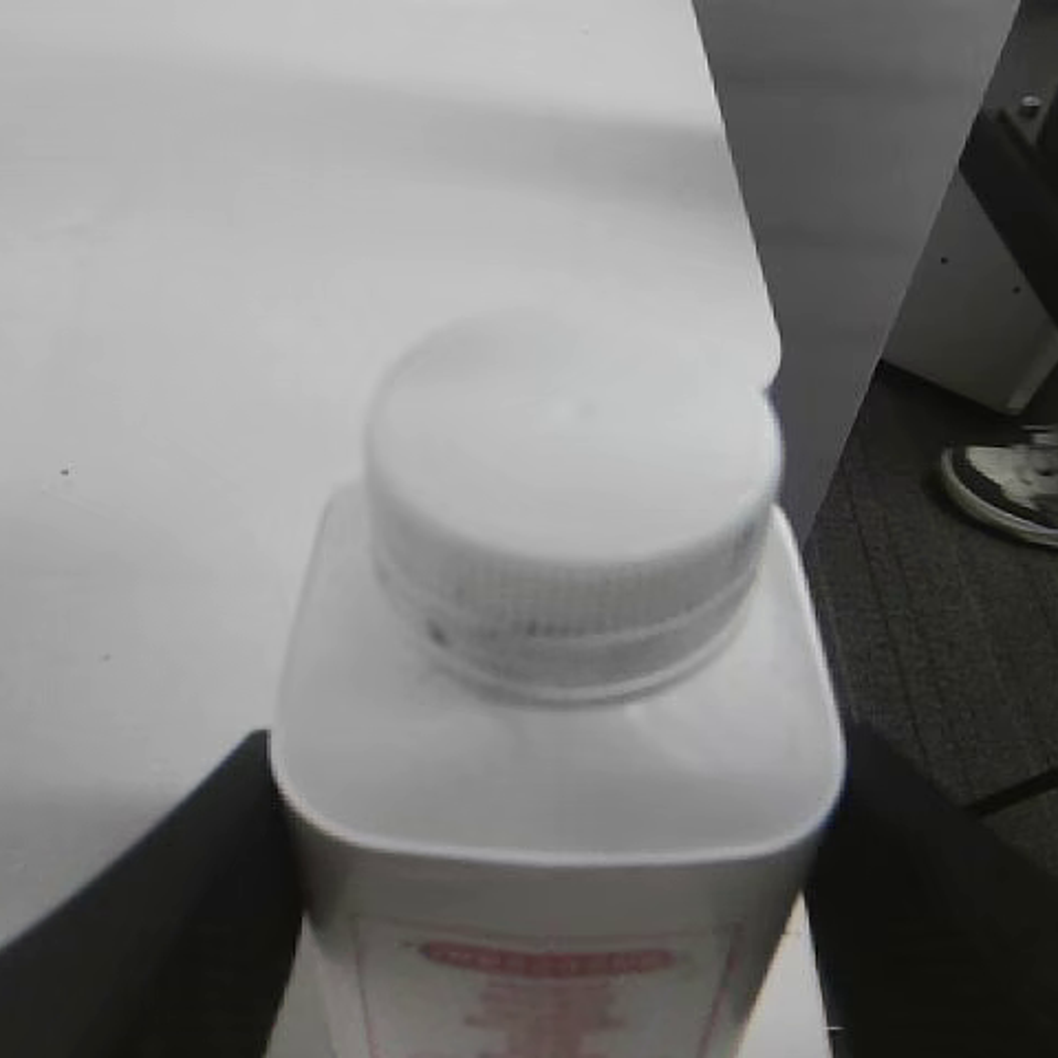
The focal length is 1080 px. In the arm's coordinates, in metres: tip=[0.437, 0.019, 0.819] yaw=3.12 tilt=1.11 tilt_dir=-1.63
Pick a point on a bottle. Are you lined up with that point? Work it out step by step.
Bottle: at (558, 814)
Where the gripper would land, going straight down: (560, 813)
Gap right in the picture ≈ -0.003 m
Gap up in the picture ≈ -0.010 m
Picture right, in the arm's axes = (cos(yaw), sin(yaw)) = (cos(3.12), sin(3.12)) = (-1.000, 0.022)
Picture up, in the arm's axes = (-sin(yaw), cos(yaw)) = (-0.022, -1.000)
Move = gap right × picture right + gap up × picture up = -0.003 × (-1.000, 0.022) + (-0.010) × (-0.022, -1.000) = (0.003, 0.010) m
Goal = tip + move = (0.437, 0.019) + (0.003, 0.010) = (0.440, 0.029) m
Distance to move = √(0.003² + 0.010²) = 0.010 m
Lined up (within 0.02 m)? 0.010 < 0.02, so yes
